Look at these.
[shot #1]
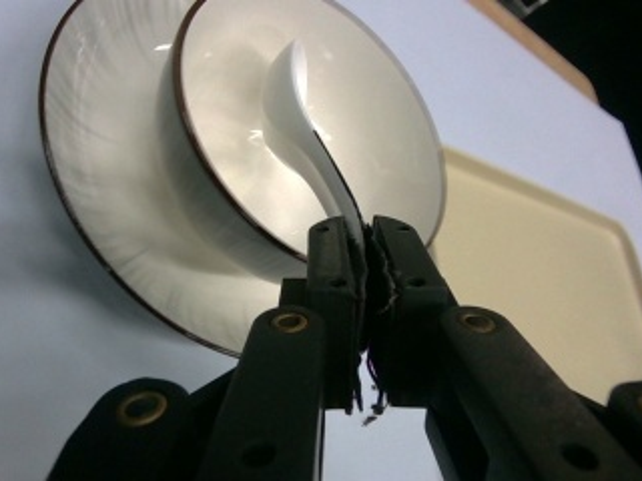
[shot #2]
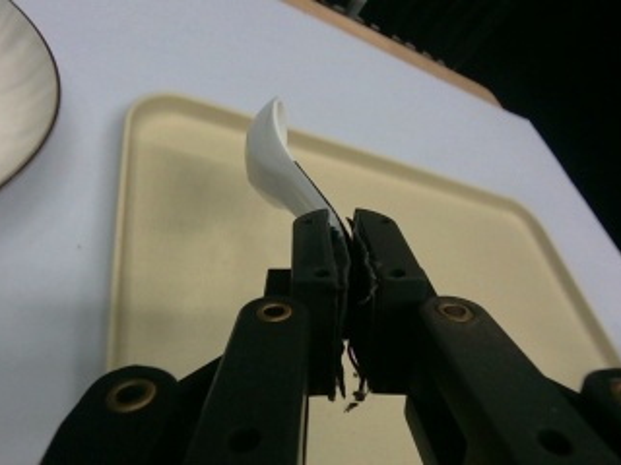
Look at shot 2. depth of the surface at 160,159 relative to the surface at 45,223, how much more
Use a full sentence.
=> Measured from the camera, the surface at 160,159 sits behind the surface at 45,223 by 0.048 meters.
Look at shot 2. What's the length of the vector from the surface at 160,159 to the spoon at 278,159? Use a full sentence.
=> From the surface at 160,159 to the spoon at 278,159 it is 0.113 meters.
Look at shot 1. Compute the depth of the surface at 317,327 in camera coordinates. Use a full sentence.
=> The distance from the camera to the surface at 317,327 is 0.069 meters.
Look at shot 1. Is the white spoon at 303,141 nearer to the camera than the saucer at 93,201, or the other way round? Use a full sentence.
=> The nearer to the camera, of the saucer at 93,201 and the white spoon at 303,141, is the white spoon.
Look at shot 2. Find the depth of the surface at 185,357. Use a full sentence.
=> The z-distance from the camera to the surface at 185,357 is 0.167 meters.
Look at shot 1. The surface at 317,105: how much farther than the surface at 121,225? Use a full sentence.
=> Along the depth axis, the surface at 317,105 lies beyond the surface at 121,225 by 0.028 meters.
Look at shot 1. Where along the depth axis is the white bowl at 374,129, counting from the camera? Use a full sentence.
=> The image puts the white bowl at 374,129 at a depth of 0.187 meters.
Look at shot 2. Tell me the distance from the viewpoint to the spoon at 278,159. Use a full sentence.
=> The camera is separated from the spoon at 278,159 by 0.128 meters.
